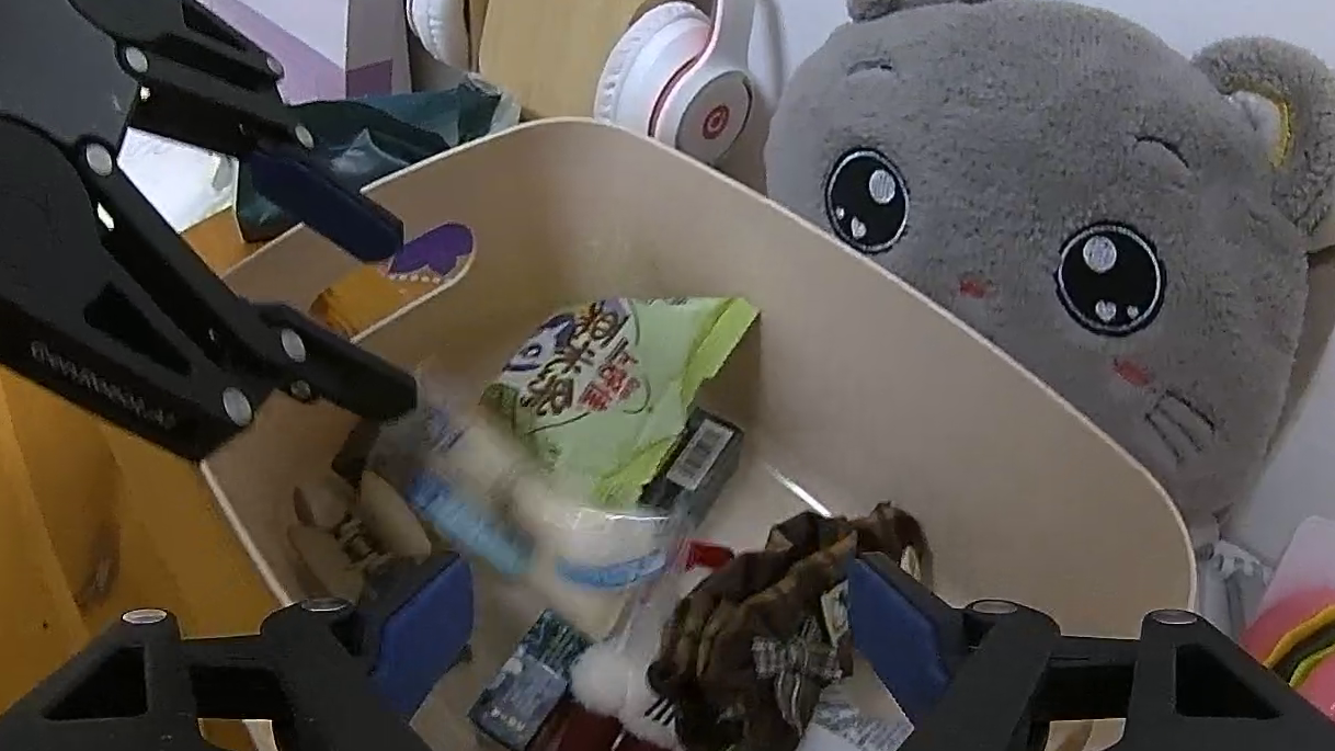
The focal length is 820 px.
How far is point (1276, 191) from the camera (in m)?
0.226
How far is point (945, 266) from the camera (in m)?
0.302
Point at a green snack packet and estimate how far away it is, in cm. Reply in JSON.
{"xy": [601, 393], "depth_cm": 28.6}
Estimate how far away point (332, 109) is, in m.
0.407
